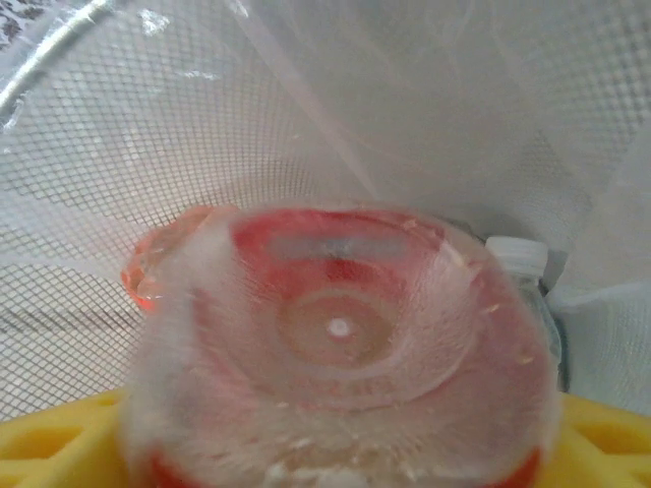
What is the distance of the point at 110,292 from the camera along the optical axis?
188 millimetres

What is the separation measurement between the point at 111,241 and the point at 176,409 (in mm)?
137

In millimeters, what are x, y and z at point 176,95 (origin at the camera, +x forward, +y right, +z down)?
(143, -54, -55)

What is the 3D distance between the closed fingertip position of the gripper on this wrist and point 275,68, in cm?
10.1

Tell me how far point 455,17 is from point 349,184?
0.109 meters

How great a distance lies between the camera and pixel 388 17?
0.097 m

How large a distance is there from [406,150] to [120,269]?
14.0cm

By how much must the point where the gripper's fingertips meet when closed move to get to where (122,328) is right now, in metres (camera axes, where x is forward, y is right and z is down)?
(0.109, -0.104, 0.006)

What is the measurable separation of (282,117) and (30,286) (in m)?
0.122

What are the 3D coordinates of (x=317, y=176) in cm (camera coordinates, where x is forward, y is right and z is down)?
(19.3, -0.4, -3.5)

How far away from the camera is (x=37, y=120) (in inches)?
5.28

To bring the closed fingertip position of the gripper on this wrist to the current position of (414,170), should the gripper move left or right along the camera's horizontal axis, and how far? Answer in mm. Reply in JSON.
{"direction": "right", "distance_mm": 35}

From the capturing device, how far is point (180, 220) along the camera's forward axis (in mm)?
189

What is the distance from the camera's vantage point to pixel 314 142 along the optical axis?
0.168 meters

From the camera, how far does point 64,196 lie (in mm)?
154

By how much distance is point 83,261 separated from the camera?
0.565ft

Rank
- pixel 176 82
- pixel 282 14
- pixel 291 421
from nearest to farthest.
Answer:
pixel 291 421 → pixel 282 14 → pixel 176 82

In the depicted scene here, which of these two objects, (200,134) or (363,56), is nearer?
(363,56)

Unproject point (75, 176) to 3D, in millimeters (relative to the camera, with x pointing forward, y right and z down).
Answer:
(152, -96, -28)

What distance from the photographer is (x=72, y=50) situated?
0.122m

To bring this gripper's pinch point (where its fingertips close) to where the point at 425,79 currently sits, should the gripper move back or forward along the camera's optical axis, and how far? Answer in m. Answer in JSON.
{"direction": "forward", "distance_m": 0.019}

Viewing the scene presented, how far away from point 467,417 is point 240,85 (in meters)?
0.124

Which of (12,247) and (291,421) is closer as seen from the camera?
(291,421)

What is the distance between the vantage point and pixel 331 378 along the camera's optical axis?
74 millimetres

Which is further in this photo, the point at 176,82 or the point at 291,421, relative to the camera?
the point at 176,82

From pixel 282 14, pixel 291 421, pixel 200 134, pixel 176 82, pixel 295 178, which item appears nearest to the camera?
pixel 291 421

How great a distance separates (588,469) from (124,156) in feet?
0.554
